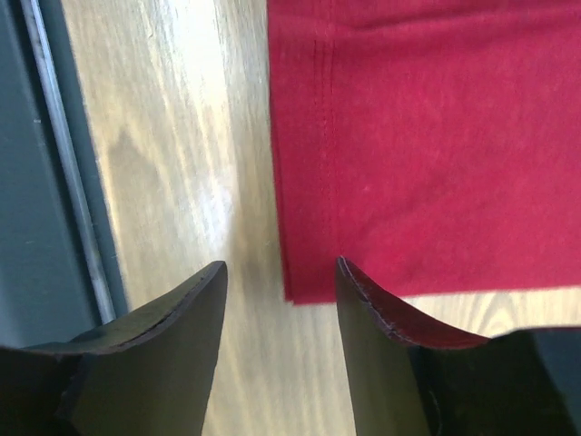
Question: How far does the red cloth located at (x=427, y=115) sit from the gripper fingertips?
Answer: 89 millimeters

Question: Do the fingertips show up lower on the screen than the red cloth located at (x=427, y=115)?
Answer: yes

